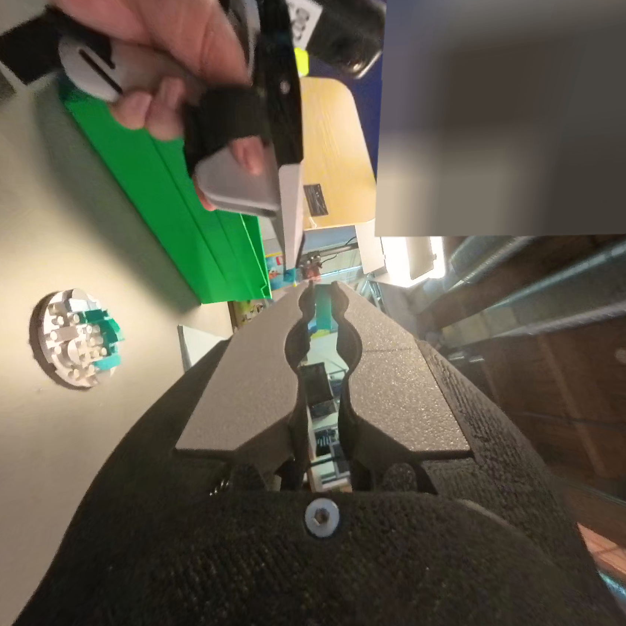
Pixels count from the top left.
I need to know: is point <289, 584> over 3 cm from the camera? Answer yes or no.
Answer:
yes
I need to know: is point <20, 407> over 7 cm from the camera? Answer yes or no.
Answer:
yes
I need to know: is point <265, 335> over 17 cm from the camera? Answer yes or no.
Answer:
no
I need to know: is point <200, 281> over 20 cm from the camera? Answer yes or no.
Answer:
yes
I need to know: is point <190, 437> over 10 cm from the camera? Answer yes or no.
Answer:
no
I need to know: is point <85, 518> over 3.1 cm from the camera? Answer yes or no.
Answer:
yes
